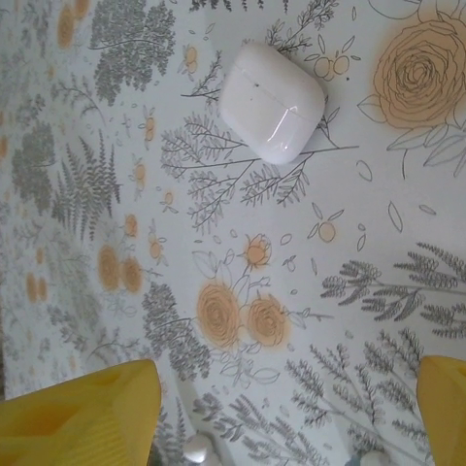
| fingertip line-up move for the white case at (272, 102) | left by 1 centimeter / up by 5 centimeters |
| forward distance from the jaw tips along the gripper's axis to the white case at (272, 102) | 11 centimeters |
